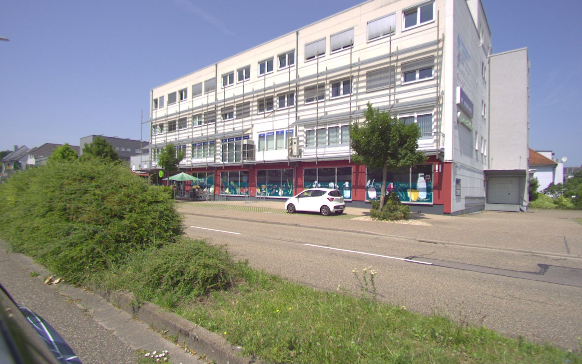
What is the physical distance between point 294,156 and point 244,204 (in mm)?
5573

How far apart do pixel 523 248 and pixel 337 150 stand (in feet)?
48.7

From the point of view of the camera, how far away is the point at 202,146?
110ft

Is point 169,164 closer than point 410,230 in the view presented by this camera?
No

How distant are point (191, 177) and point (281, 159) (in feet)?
37.9

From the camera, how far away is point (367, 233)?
11161mm

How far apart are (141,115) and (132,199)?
39504 millimetres

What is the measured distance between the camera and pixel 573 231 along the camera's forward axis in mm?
11670

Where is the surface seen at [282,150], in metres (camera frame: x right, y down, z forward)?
(-0.29, -2.52, 25.87)

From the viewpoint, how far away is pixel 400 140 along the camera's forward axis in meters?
15.5

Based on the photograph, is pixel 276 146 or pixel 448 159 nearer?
pixel 448 159

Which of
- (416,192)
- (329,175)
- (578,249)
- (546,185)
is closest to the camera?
(578,249)

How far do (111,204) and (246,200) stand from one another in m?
23.6

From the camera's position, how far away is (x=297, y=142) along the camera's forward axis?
24052mm

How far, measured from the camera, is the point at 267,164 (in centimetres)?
2679

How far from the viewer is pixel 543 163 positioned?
47.7 meters

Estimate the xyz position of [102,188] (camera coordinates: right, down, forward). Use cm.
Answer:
(-332, 13, 547)

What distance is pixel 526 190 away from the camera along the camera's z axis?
27.4m

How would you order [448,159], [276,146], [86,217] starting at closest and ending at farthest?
1. [86,217]
2. [448,159]
3. [276,146]

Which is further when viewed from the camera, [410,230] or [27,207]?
[410,230]

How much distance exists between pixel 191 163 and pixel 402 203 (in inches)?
1023

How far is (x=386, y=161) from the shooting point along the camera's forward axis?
1472 cm

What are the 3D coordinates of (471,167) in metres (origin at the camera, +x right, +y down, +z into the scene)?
(13.80, -0.94, 22.54)
